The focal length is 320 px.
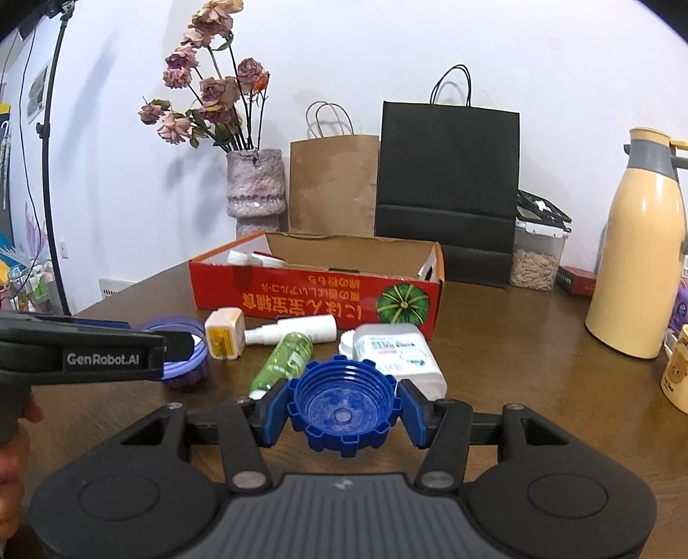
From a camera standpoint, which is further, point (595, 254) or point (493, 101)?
point (595, 254)

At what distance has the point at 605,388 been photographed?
9.81 inches

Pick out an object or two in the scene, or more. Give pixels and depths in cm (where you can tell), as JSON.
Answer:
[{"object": "purple toothed cap", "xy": [189, 379]}, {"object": "blue ribbed cap", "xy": [343, 406], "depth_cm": 13.6}, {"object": "white-yellow block", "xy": [224, 329], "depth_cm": 29.3}, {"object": "white spray bottle", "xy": [301, 329], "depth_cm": 32.5}, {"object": "green spray bottle", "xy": [284, 359], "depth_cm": 25.7}]

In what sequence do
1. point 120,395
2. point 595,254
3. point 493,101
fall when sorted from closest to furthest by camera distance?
point 120,395
point 493,101
point 595,254

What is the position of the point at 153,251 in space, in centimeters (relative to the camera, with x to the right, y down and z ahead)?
(-63.5, -19.5, 90.8)

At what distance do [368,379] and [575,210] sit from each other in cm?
66.3

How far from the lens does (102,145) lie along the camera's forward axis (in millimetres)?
814

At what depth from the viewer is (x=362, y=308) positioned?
0.35 m

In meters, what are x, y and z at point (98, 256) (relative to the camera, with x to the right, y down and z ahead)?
(-1.023, -0.225, 1.021)

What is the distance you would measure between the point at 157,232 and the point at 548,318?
3.438ft

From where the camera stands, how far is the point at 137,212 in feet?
2.86

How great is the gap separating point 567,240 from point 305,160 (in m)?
0.59

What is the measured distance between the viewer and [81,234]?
3.335 feet

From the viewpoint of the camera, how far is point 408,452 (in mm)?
204

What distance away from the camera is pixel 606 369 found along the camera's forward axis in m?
0.28

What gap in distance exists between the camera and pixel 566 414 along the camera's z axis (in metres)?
0.23

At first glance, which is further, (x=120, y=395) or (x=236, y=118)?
(x=236, y=118)

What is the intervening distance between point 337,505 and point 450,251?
0.54 metres
